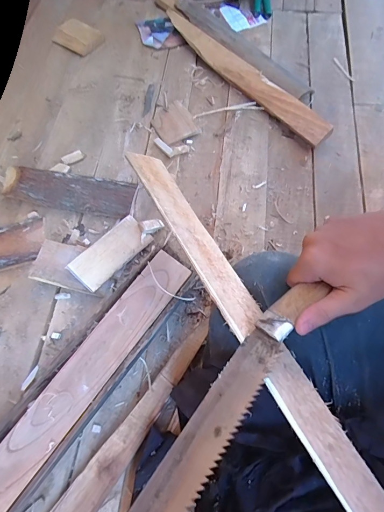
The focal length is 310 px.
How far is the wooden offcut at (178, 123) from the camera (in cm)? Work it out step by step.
Edge pixels: (161, 107), (179, 142)
Physical span ≈ 8.6 cm
Span in pixels = √((179 − 161)² + (142 − 107)²) = 39 px
Depth = focal length × physical span / span in pixels = 310 × 8.6 / 39 = 68.4 cm
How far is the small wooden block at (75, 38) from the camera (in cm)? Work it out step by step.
Edge pixels: (58, 27), (97, 47)
Physical span ≈ 11.5 cm
Span in pixels = √((97 − 58)² + (47 − 27)²) = 44 px
Depth = focal length × physical span / span in pixels = 310 × 11.5 / 44 = 81.0 cm
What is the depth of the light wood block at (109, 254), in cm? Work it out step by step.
Edge pixels: (77, 280), (139, 225)
Physical span ≈ 13.9 cm
Span in pixels = √((139 − 77)² + (280 − 225)²) = 83 px
Depth = focal length × physical span / span in pixels = 310 × 13.9 / 83 = 51.9 cm
